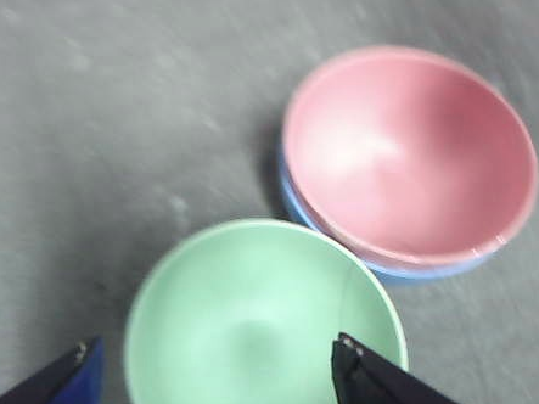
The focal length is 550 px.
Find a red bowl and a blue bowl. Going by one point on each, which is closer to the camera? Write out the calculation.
Red bowl: at (411, 161), depth ≈ 42.1 cm
Blue bowl: at (393, 276), depth ≈ 33.3 cm
Compare the depths: 33.3 < 42.1
Closer: blue bowl
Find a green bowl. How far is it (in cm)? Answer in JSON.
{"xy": [239, 314], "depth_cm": 37.0}
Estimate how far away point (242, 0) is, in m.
0.52
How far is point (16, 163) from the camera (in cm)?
43.2
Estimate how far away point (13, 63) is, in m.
0.47
